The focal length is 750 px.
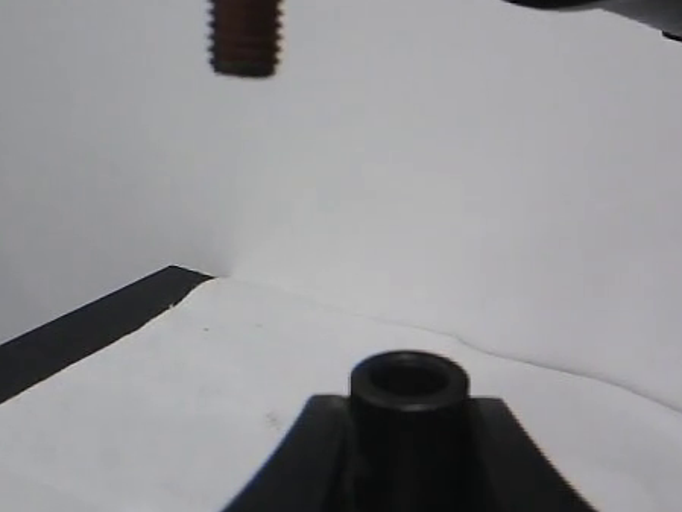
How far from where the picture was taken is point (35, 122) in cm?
89.8

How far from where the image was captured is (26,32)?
0.851 meters

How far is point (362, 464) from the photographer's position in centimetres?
10.5

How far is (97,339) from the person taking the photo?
2.362 ft

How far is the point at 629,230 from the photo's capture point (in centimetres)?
65.1

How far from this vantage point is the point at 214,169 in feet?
2.688

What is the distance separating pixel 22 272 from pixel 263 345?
43.7cm

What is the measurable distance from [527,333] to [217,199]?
36.3 cm

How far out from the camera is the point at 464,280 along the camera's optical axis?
0.743 meters

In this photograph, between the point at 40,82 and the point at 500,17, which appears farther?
the point at 40,82

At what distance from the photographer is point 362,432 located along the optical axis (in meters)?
0.103

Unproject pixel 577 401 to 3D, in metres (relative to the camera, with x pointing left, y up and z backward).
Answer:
(-0.220, -0.135, -0.688)

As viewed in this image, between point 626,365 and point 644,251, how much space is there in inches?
4.61

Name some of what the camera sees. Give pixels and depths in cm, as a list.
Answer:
- black sleeve (407, 493): 10.3 cm

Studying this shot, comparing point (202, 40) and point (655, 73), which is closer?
point (655, 73)

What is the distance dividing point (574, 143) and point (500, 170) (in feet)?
0.236

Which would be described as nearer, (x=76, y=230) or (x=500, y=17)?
(x=500, y=17)

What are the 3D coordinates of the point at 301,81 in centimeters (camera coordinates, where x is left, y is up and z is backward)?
(3.8, 17.0, -73.1)
